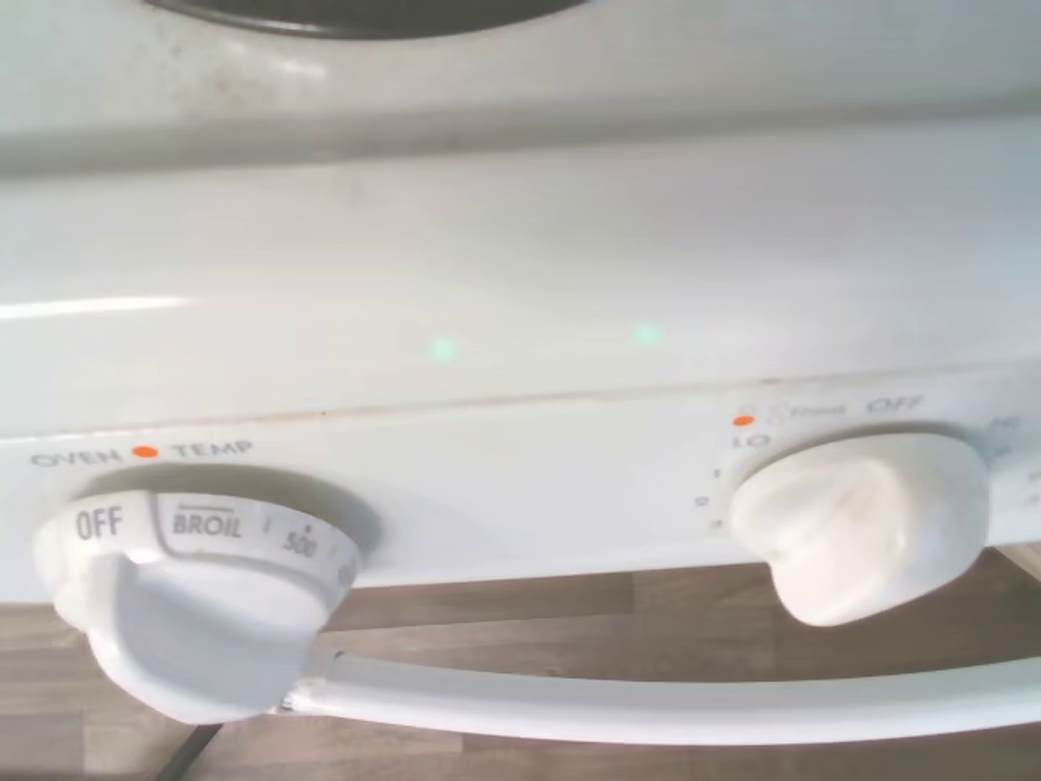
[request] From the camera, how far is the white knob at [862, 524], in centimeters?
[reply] I'd say 17.6 cm.
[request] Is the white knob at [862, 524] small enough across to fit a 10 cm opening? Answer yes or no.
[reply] Yes.
